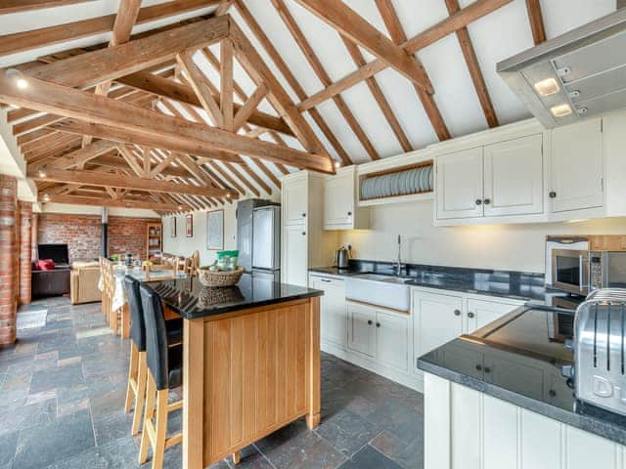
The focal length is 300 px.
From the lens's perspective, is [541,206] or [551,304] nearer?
[551,304]

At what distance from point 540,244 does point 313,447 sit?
2.43m

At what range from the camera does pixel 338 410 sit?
2.39 metres

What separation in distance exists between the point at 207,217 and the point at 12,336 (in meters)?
4.84

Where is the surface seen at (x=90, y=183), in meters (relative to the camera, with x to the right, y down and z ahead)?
(-4.17, -0.96, 5.59)

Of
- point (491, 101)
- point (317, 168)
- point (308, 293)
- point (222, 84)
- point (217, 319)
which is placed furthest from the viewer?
point (317, 168)

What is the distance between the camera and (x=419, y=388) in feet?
8.82

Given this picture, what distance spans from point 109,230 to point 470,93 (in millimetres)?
11354

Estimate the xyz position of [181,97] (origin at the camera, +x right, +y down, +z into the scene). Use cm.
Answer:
(-152, -159, 346)

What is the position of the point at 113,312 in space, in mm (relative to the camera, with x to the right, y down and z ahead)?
(-2880, 1125, 4316)

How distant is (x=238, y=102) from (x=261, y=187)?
5.98 feet

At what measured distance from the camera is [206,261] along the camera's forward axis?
26.9ft

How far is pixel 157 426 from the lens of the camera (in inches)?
65.0

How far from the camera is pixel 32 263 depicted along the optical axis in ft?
24.7

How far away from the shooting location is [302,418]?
2293 mm

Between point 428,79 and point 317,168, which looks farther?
point 317,168

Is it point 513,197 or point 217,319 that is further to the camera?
point 513,197

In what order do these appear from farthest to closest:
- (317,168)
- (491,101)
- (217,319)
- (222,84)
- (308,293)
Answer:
(317,168)
(222,84)
(491,101)
(308,293)
(217,319)

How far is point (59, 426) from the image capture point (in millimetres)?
2156

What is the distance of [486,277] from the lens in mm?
2865

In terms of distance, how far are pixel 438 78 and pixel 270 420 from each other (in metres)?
3.03

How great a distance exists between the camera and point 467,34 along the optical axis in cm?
227

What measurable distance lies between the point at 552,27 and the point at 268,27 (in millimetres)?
2500
